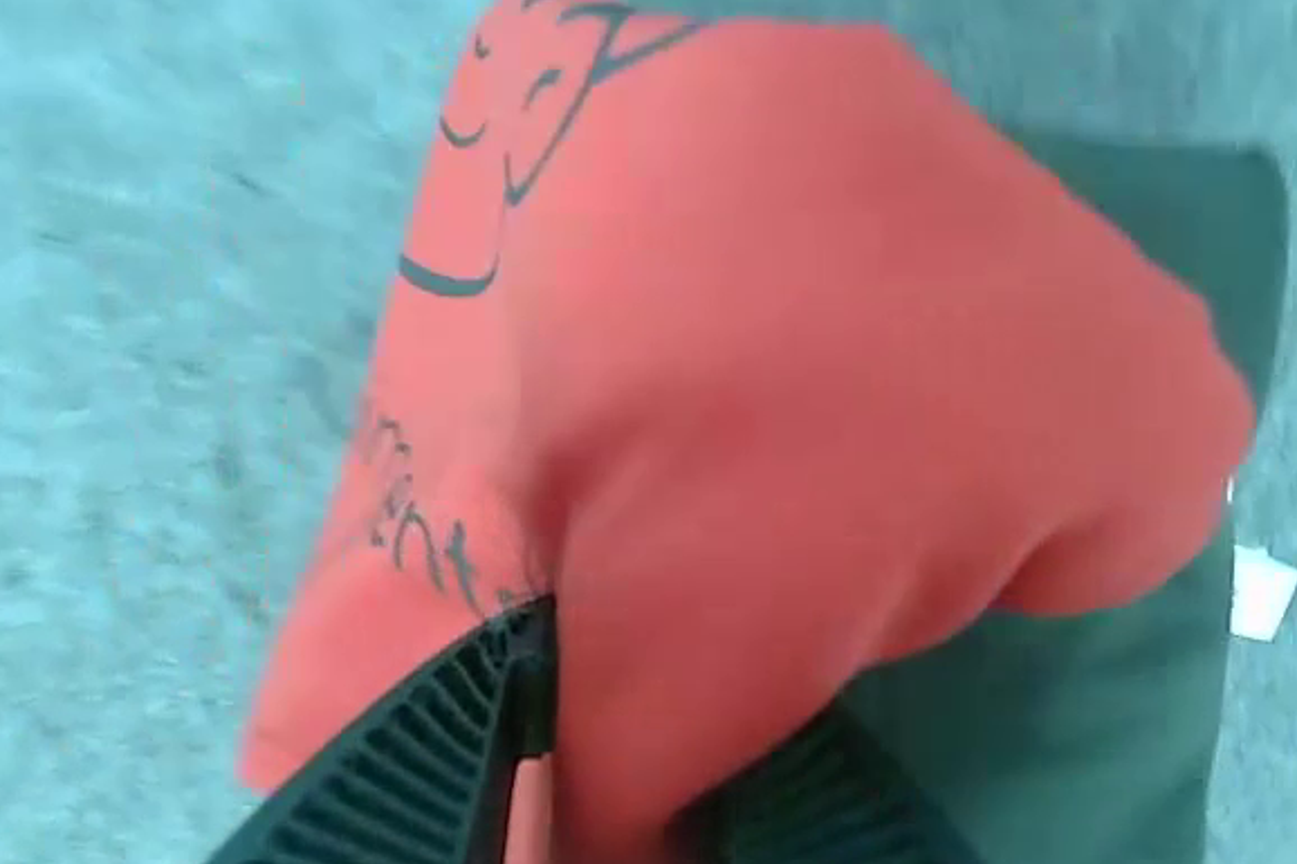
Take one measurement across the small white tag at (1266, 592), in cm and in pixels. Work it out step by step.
Actual span ≈ 2.3 cm
Endpoints: (1263, 641), (1269, 556)
Span in the image = √((1269 − 1263)² + (641 − 556)²) = 85 px
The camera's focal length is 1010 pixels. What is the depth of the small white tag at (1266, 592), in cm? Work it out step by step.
Depth = focal length × actual span ÷ span in the image = 1010 × 2.3 ÷ 85 = 27.3 cm
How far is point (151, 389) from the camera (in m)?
0.255
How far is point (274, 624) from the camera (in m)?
0.260
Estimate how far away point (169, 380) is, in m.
0.255
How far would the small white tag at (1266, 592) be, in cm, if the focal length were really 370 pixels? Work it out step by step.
Depth = focal length × actual span ÷ span in the image = 370 × 2.3 ÷ 85 = 10.0 cm
